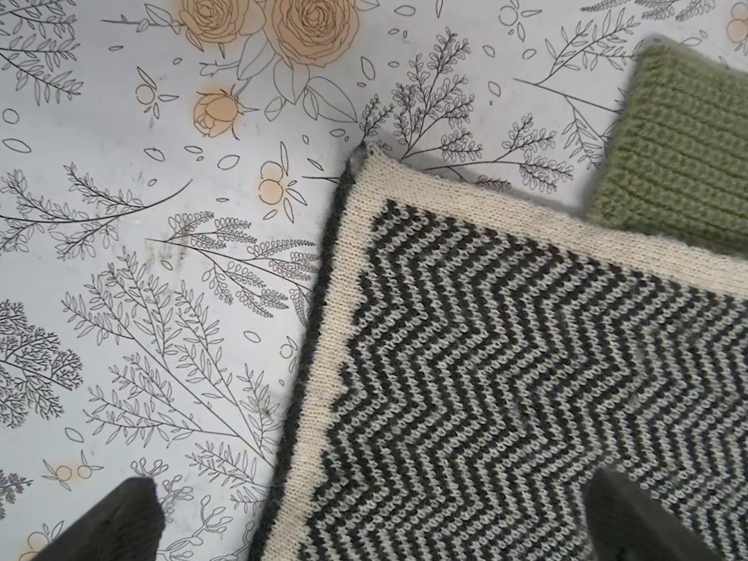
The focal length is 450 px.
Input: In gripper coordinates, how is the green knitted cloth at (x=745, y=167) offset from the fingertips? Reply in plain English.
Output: Getting the fingertips onto the green knitted cloth at (x=745, y=167) requires moving 170 millimeters to the right, 24 millimeters up and 130 millimeters forward.
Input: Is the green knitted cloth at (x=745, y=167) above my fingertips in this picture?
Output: Yes.
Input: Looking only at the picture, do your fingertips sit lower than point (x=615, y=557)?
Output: No.
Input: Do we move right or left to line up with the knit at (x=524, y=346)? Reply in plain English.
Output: The lateral correction needed for the knit at (x=524, y=346) is to the right.
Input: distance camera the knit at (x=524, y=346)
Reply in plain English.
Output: As far as I can tell, the knit at (x=524, y=346) is 206 millimeters from the camera.
